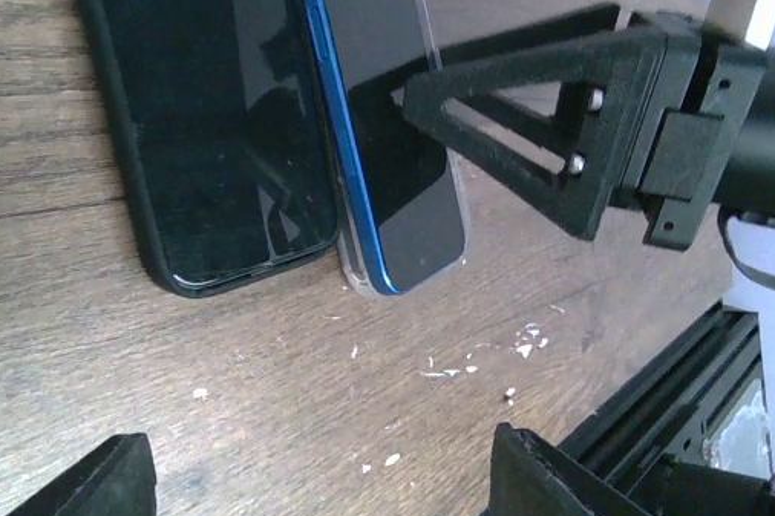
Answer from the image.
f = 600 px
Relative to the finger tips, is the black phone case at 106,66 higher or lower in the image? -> The black phone case at 106,66 is higher in the image.
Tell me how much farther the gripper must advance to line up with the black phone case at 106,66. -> Approximately 100 millimetres.
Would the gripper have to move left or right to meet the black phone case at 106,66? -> That's left.
